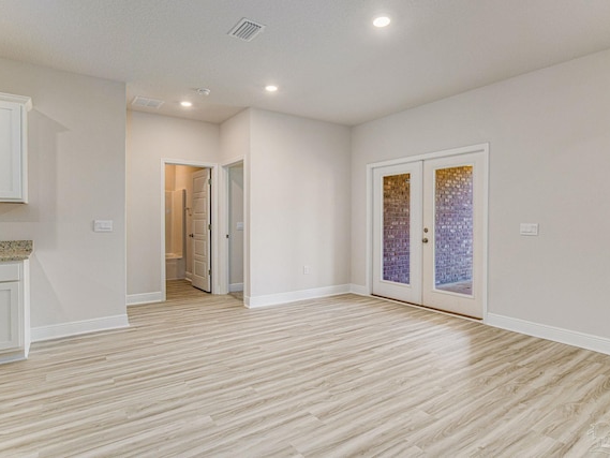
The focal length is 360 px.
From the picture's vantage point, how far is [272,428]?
2.14 m

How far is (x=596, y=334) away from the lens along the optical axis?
11.1ft

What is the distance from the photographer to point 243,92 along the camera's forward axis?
448cm

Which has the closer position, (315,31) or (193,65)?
(315,31)

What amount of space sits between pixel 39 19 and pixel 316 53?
230cm

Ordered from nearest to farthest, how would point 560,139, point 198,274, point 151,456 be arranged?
point 151,456 < point 560,139 < point 198,274

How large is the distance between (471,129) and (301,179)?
2.45 metres

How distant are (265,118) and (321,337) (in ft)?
10.4

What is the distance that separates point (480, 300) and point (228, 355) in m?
3.06

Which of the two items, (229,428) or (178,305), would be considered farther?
(178,305)

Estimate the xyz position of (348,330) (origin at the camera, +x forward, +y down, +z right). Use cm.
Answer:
(400, 114, 49)

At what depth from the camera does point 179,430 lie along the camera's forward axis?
211 cm

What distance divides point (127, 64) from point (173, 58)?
0.53m

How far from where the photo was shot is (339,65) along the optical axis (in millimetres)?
3710

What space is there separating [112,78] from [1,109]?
1.13m

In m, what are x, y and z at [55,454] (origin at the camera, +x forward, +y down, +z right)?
(1.89, 1.19, -1.32)

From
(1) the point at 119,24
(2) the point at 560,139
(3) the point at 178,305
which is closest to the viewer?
(1) the point at 119,24

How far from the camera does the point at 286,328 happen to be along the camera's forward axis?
407 centimetres

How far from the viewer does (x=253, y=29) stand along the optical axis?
2.97m

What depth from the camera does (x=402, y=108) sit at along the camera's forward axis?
202 inches

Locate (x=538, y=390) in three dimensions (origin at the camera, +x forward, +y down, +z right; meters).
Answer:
(2.60, 1.18, 1.70)

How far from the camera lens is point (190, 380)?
2770mm

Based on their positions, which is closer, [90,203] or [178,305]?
[90,203]
